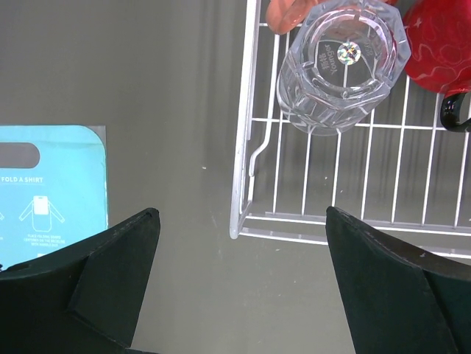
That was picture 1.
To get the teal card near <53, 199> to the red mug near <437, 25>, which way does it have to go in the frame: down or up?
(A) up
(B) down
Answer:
(A)
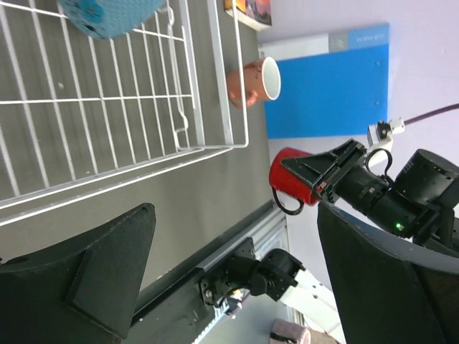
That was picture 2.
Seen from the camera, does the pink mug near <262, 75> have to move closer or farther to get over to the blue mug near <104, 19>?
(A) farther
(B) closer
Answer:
(B)
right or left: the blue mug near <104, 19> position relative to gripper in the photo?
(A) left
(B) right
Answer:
(A)
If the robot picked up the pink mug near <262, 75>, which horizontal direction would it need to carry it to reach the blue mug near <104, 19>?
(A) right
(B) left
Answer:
(B)
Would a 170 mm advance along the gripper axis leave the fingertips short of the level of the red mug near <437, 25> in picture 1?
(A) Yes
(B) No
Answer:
(B)
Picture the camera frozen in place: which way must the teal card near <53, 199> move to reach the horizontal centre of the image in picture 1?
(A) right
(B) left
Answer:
(A)
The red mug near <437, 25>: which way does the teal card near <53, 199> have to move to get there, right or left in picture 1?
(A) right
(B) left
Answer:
(A)
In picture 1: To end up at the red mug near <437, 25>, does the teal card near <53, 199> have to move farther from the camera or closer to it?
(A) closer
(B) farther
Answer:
(A)
